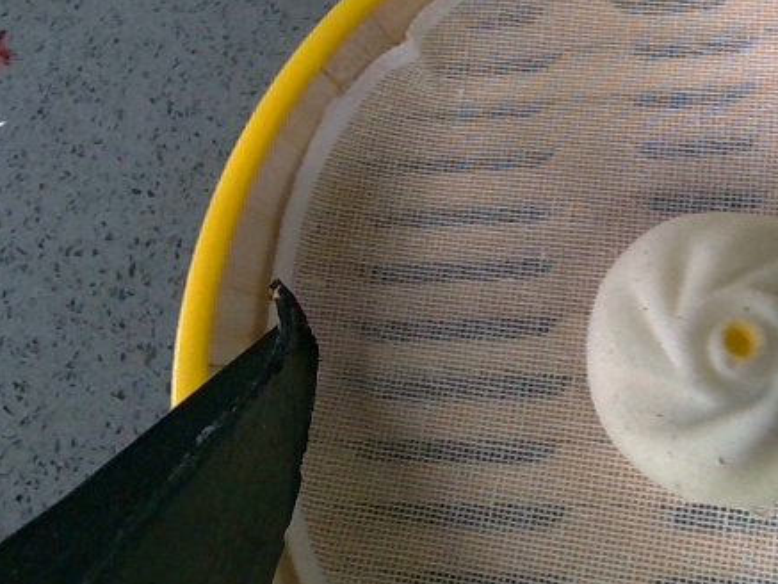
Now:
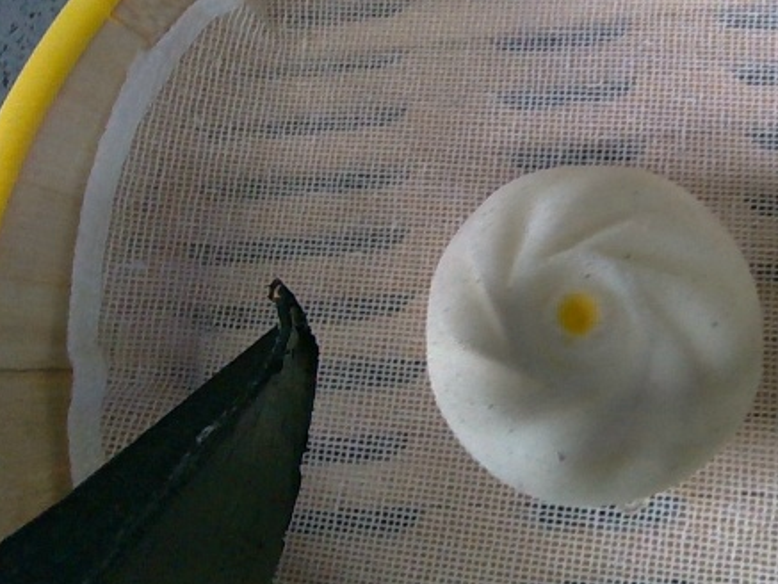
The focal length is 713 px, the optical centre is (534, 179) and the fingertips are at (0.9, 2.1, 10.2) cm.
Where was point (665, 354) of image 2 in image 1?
out of view
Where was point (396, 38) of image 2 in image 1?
[543, 91]
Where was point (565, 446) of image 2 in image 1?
[724, 452]
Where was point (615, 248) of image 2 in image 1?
[768, 286]
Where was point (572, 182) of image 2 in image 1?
[722, 227]
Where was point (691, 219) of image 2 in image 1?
out of view
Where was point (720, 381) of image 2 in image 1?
out of view
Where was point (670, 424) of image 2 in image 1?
out of view
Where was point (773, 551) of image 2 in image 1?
out of view
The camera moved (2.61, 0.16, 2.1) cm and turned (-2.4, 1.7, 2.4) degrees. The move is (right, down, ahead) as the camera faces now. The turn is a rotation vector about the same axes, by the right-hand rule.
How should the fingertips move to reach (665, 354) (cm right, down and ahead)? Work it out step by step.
In image 1: out of view, so can't triangulate
Estimated depth ≈ 10.1 cm
Right of the camera = (x − centre x) × depth / focal length = (665 − 534) × 10.1 / 713 = 1.9 cm
Down from the camera = (y − centre y) × depth / focal length = (354 − 179) × 10.1 / 713 = 2.5 cm
From the fingertips = (right, down, depth) − fingertips = (1.9, 2.5, 10.1) − (0.9, 2.1, 10.2) = (1.0, 0.4, -0.1) cm
Would closing now pinch that exact spot? yes
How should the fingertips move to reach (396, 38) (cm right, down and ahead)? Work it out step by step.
In image 1: (543, 91)
Lens distortion: small
With the camera's turn undone = (543, 91) rotated by (2.4, -1.7, -2.4) degrees = (517, 61)
Disparity in x = 517 − 396 = 121 px
Pixels from centre = 517 − 534 = -17 px
Depth = (focal length × move right − pixels from centre × move ahead) / disparity = (713 × 2.61 − (-17) × 2.1) / 121 = (1860.93 − (-35.7)) / 121 = 1896.63 / 121 = 15.7 cm
Right of the camera = (x − centre x) × depth / focal length = (396 − 534) × 15.7 / 713 = -3.0 cm
Down from the camera = (y − centre y) × depth / focal length = (38 − 179) × 15.7 / 713 = -3.1 cm
From the fingertips = (right, down, depth) − fingertips = (-3.0, -3.1, 15.7) − (0.9, 2.1, 10.2) = (-3.9, -5.2, 5.5) cm
Would closing now pinch that exact spot? no
